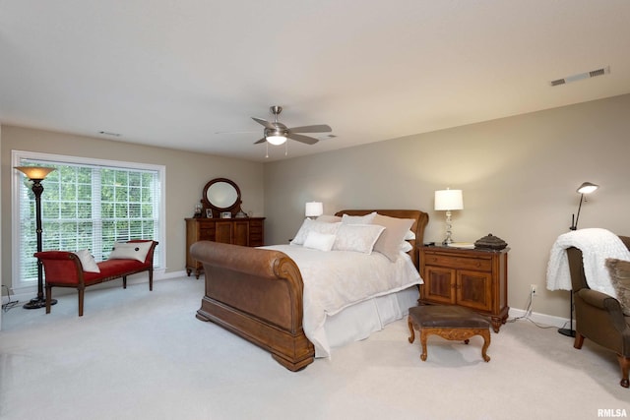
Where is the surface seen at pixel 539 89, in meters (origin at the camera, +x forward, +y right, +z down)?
(2.97, 2.13, -1.15)

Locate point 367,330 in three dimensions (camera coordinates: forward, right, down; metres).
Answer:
(3.21, 0.54, 1.23)

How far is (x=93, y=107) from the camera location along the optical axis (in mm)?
3469

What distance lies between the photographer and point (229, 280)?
3312 mm

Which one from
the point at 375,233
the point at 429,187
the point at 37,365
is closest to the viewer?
the point at 37,365

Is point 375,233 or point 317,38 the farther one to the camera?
point 375,233

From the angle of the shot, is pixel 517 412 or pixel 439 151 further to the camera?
pixel 439 151

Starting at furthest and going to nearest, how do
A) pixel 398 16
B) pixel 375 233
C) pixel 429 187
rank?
pixel 429 187
pixel 375 233
pixel 398 16

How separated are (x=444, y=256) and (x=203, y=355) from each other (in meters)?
2.77

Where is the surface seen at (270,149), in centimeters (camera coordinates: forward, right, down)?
(570, -82, -111)

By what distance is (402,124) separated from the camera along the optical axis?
4137mm

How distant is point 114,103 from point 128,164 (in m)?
2.20

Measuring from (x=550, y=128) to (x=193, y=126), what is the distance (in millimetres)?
4357

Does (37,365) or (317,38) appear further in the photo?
(37,365)

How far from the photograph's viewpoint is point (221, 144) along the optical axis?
528cm

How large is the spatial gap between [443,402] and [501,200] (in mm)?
2703

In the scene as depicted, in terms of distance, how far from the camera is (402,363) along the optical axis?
2590mm

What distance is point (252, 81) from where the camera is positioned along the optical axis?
2.79 meters

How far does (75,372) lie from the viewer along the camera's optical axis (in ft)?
8.02

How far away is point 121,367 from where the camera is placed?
252 cm

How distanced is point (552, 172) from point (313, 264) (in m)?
2.89

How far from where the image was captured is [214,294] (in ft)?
11.7

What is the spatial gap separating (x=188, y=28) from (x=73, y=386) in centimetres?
261
